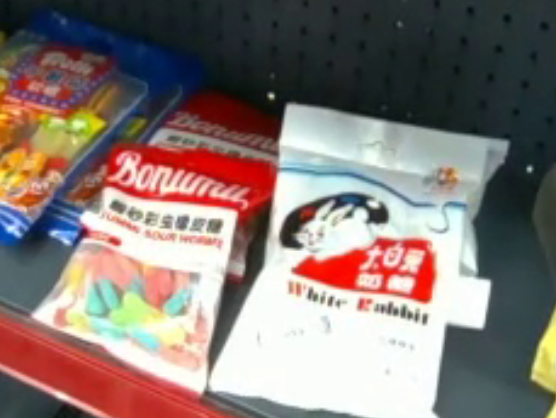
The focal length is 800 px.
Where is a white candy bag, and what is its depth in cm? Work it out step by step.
Position in the image: (367, 283)
Endpoints: (268, 250), (486, 288)
Size in pixels = √((486 - 268)² + (288 - 250)²) = 221 px
True size ≈ 13.9 cm
Distance = focal length · true size / size in pixels = 800 · 13.9 / 221 = 50.3 cm
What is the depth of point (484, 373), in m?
0.493
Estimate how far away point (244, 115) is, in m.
0.674
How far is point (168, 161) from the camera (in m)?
0.578
